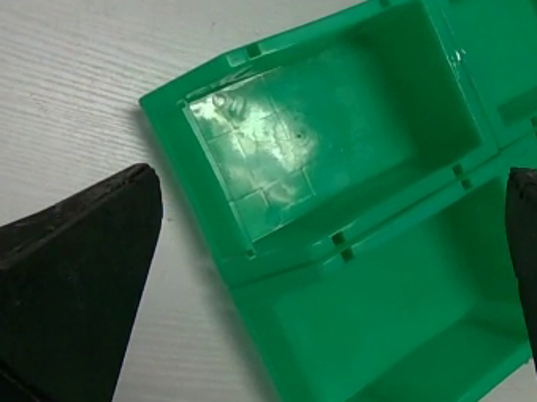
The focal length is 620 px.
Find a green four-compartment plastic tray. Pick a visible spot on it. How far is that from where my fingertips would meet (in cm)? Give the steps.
Where the fingertips would meet: pixel (330, 180), depth ≈ 14.9 cm
Green four-compartment plastic tray: pixel (344, 147), depth ≈ 42.9 cm
Forward = object depth - fingertip depth = 42.9 - 14.9 = 28.0 cm
Right of the fingertips ≈ 0.0 cm
Down from the fingertips ≈ 0.9 cm
Straight-line distance = √(forward² + right² + down²) = √(28.0² + 0.0² + 0.9²) = 28.0 cm
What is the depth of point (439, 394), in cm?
36.7
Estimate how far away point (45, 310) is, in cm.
9.5
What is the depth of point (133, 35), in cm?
38.2
